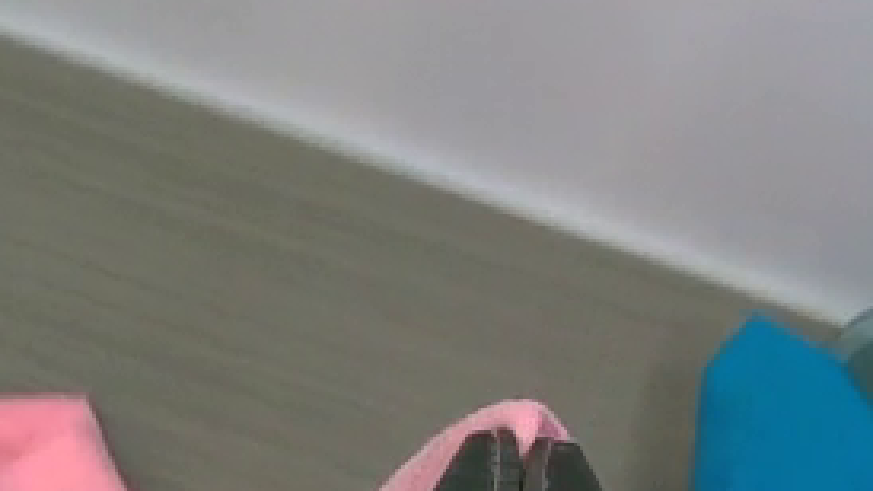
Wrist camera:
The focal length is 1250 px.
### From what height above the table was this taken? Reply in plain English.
The camera is 57.2 centimetres above the table.

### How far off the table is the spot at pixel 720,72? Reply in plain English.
The spot at pixel 720,72 is 13.5 centimetres above the table.

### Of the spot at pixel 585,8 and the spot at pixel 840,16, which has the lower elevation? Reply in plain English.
The one that's lower is the spot at pixel 585,8.

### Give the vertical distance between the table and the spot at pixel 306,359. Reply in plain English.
Relative to the table, the height of the spot at pixel 306,359 is 0.0 centimetres.

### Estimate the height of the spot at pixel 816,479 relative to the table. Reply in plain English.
Measured up from the table, the spot at pixel 816,479 is at 12.0 centimetres.

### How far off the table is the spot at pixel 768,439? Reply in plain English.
Relative to the table, the height of the spot at pixel 768,439 is 11.6 centimetres.

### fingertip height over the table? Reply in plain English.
The fingertips are 44.1 centimetres off the table.

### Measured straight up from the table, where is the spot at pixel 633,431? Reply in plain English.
Relative to the table, the height of the spot at pixel 633,431 is 0.0 centimetres.

